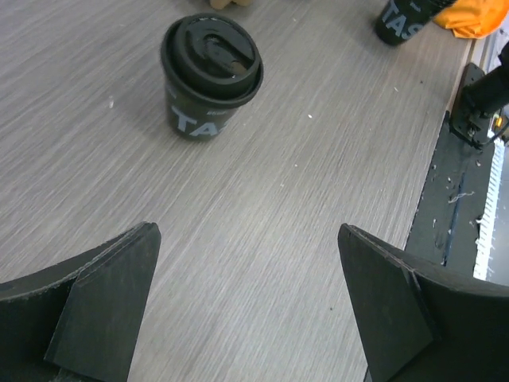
The true width of the round black lid near (x=215, y=53) is seven centimetres.
The depth of the round black lid near (x=215, y=53) is twenty-five centimetres.
